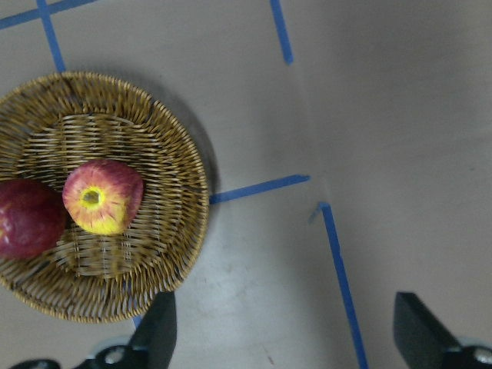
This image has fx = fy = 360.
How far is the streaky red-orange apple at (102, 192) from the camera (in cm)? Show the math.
True size ~ 7.1 cm
Endpoints: (93, 232), (110, 160)
Apparent size = sqrt((110 - 93)**2 + (232 - 160)**2) = 74 px
Distance = focal length * true size / apparent size = 360 * 7.1 / 74 = 34.5 cm
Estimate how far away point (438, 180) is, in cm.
38.5
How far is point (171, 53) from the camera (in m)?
0.373
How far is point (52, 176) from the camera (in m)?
0.386
